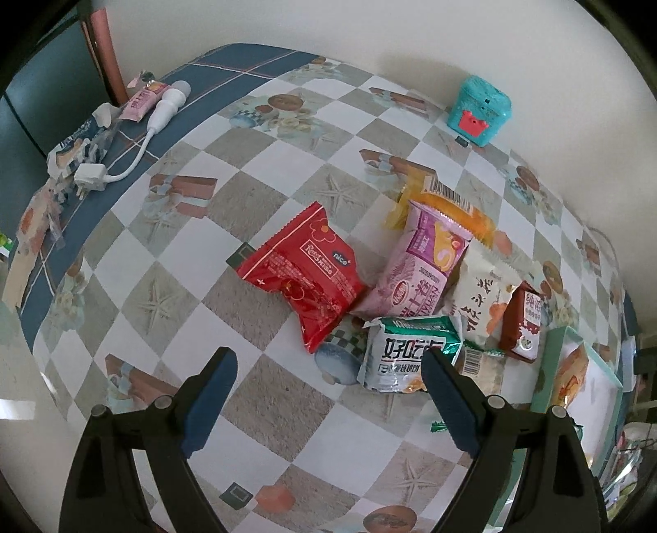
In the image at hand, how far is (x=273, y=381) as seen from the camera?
6.83 inches

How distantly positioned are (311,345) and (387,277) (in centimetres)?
7.2

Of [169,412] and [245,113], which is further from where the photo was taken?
[245,113]

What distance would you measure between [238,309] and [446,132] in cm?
35.9

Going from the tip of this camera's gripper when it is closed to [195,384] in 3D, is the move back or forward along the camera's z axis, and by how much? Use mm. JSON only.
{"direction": "back", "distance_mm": 55}

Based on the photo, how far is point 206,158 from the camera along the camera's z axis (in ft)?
0.765

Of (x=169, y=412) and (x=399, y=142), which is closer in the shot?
(x=169, y=412)

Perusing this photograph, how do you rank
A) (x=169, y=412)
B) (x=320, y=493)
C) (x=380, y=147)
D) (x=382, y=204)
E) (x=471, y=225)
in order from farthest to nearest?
(x=380, y=147) > (x=382, y=204) > (x=471, y=225) > (x=320, y=493) > (x=169, y=412)

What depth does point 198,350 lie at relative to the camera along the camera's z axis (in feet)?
0.569

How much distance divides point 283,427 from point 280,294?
103mm

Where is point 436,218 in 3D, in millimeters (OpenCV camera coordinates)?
(83, -48, 175)

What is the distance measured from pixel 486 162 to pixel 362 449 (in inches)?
15.10

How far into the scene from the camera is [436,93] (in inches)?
12.18

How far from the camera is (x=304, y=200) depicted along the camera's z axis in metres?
0.224

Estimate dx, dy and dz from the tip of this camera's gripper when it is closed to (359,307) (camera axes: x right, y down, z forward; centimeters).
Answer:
(2.3, -1.7, 4.7)

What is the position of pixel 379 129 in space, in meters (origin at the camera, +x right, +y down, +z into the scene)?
(0.065, -0.193, 0.272)

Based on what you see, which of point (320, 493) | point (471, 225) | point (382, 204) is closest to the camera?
point (320, 493)

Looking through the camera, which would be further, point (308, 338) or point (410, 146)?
point (410, 146)

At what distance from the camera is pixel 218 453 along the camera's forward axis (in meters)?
0.148

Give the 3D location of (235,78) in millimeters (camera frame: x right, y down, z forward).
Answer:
(-154, -340, 297)

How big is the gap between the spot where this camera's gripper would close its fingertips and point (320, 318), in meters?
0.041

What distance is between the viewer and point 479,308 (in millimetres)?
180

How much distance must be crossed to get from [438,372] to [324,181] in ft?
0.670

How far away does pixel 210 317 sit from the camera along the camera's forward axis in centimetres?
18.3

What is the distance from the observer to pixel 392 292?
16.9 cm

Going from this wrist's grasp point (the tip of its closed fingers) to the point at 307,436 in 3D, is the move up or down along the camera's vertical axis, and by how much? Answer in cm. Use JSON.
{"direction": "down", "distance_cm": 8.0}

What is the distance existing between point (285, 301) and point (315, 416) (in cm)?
9.2
